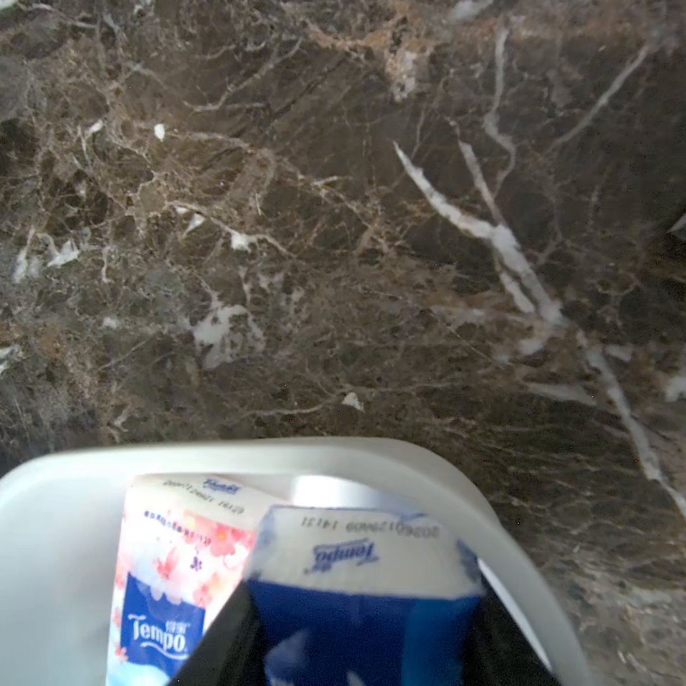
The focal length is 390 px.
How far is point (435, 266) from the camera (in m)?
0.132
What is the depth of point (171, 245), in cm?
16.4
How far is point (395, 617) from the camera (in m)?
0.063
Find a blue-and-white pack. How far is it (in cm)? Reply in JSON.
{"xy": [366, 582], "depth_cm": 6.4}
